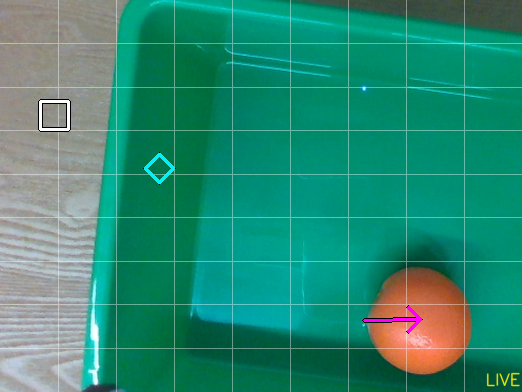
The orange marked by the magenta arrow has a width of 7 cm.
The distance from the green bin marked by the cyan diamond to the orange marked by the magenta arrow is 19 cm.
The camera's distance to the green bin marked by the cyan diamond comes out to 39 cm.
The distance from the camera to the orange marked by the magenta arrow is 42 cm.
